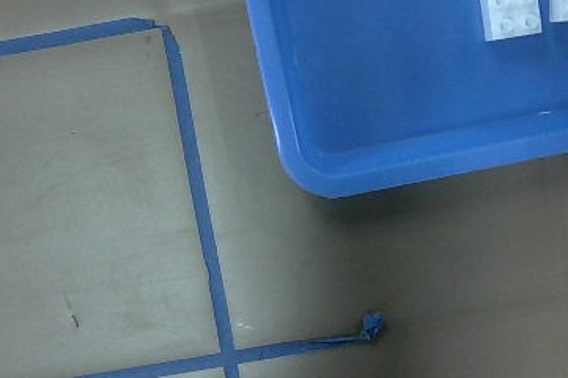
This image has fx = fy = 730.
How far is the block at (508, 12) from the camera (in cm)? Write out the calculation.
Actual span ≈ 3.7 cm
Edges: (481, 17), (538, 7)
Span in the image = √((538 − 481)² + (17 − 7)²) = 58 px
Distance from the camera = focal length × actual span / span in the image = 730 × 3.7 / 58 = 46.6 cm
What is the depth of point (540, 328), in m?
0.51
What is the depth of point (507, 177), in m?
0.50
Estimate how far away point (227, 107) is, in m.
0.50
